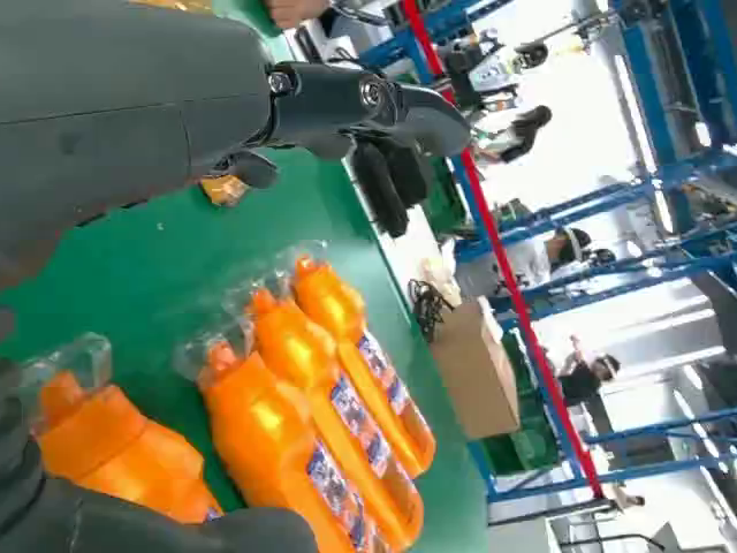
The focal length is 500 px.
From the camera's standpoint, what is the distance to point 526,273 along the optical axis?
2.729 meters

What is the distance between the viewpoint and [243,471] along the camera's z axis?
0.309 m

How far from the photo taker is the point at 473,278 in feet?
8.897

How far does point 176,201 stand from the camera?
1.349 feet

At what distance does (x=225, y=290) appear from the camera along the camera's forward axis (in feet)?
1.410

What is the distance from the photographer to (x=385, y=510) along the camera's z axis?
1.373 ft
